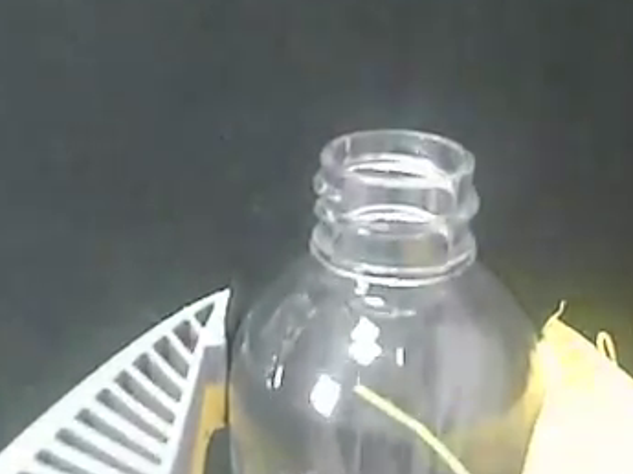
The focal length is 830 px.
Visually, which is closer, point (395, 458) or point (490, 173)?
point (395, 458)

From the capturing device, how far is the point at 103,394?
0.354 ft

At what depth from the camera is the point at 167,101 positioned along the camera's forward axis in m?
0.291

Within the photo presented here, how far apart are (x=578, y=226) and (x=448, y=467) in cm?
14.4

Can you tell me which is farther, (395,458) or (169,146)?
(169,146)

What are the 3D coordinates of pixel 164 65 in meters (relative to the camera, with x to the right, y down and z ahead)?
(-0.054, -0.061, 0.295)

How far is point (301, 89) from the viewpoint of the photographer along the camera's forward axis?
0.275m

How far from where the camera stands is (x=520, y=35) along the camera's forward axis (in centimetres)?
25.4

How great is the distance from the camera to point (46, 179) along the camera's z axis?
29.9 cm

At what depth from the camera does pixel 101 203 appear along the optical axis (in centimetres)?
29.0

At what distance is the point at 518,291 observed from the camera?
0.239m

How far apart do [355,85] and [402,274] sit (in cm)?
16.3

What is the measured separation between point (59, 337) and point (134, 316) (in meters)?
0.028

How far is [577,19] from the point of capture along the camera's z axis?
0.250 meters

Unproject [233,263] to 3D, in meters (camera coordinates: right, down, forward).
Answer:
(-0.026, 0.008, 0.269)

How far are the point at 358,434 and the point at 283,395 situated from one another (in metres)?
0.012

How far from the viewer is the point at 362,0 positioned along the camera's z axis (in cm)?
27.4

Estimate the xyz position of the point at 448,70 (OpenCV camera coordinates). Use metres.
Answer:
(0.042, -0.052, 0.259)

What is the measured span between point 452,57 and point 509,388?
16.7 centimetres

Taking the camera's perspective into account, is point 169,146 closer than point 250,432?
No

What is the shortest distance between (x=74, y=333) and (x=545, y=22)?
182 mm
